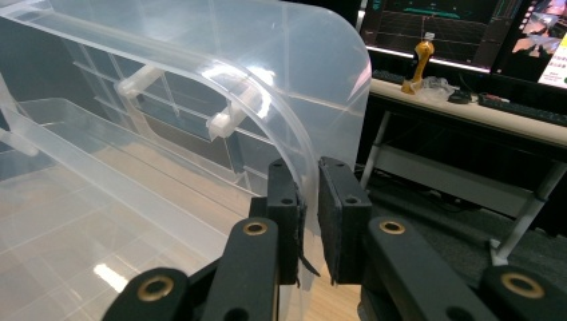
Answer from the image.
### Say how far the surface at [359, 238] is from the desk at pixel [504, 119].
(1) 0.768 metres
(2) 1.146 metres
2

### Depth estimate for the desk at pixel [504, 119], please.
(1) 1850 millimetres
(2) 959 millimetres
2

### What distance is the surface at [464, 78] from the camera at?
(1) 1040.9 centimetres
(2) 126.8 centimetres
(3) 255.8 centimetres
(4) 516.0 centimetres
2

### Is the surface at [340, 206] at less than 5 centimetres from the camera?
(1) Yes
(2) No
2

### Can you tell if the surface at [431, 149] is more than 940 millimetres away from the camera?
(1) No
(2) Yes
2

